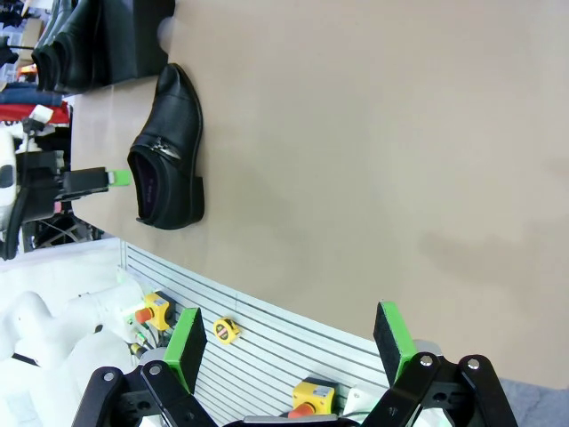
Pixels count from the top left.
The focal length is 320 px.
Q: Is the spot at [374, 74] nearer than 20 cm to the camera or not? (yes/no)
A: No.
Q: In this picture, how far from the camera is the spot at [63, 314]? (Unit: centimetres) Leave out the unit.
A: 68.9
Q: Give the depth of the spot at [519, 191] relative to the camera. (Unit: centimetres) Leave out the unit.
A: 25.6
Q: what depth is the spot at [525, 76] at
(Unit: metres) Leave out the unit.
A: 0.231
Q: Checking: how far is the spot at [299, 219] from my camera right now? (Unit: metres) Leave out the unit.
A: 0.403
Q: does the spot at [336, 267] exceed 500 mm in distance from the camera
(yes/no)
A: No.
